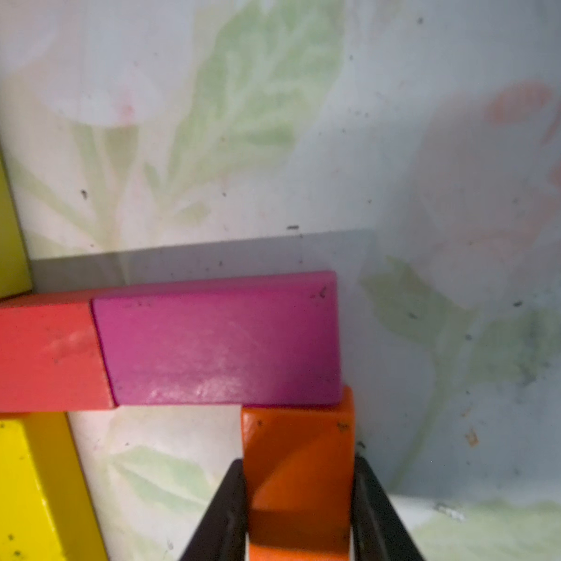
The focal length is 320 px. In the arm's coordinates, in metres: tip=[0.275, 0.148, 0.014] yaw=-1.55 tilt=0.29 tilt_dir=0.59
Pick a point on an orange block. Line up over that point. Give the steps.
Orange block: pixel (298, 437)
Spot straight below the gripper: (288, 466)
Error right in the picture: about 0.004 m
Error up in the picture: about 0.021 m
Picture right, in the arm's axes = (cos(yaw), sin(yaw)) = (cos(-1.55), sin(-1.55)) = (0.021, -1.000)
Picture up, in the arm's axes = (-sin(yaw), cos(yaw)) = (1.000, 0.021)
Move = error right * picture right + error up * picture up = 0.004 * (0.021, -1.000) + 0.021 * (1.000, 0.021) = (0.021, -0.004) m
New position = tip + move = (0.275, 0.148) + (0.021, -0.004) = (0.296, 0.144) m
Length of the move = sqrt(0.021^2 + (-0.004)^2) = 0.021 m
Lined up before the move (within 0.02 m)? 0.021 >= 0.02, so no
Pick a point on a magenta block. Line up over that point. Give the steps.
Magenta block: pixel (220, 339)
Spot straight below the gripper: (288, 466)
Error right in the picture: about -0.014 m
Error up in the picture: about 0.043 m
Picture right, in the arm's axes = (cos(yaw), sin(yaw)) = (cos(-1.55), sin(-1.55)) = (0.021, -1.000)
Picture up, in the arm's axes = (-sin(yaw), cos(yaw)) = (1.000, 0.021)
Move = error right * picture right + error up * picture up = -0.014 * (0.021, -1.000) + 0.043 * (1.000, 0.021) = (0.043, 0.015) m
New position = tip + move = (0.275, 0.148) + (0.043, 0.015) = (0.318, 0.163) m
Length of the move = sqrt(0.043^2 + 0.015^2) = 0.046 m
Lined up before the move (within 0.02 m)? 0.046 >= 0.02, so no
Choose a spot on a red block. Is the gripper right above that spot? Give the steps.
Red block: pixel (2, 354)
Spot straight below the gripper: (288, 466)
Error right in the picture: about -0.074 m
Error up in the picture: about 0.036 m
Picture right, in the arm's axes = (cos(yaw), sin(yaw)) = (cos(-1.55), sin(-1.55)) = (0.021, -1.000)
Picture up, in the arm's axes = (-sin(yaw), cos(yaw)) = (1.000, 0.021)
Move = error right * picture right + error up * picture up = -0.074 * (0.021, -1.000) + 0.036 * (1.000, 0.021) = (0.034, 0.075) m
New position = tip + move = (0.275, 0.148) + (0.034, 0.075) = (0.309, 0.223) m
Length of the move = sqrt(0.034^2 + 0.075^2) = 0.082 m
Lined up (within 0.02 m)? 0.082 >= 0.02, so no
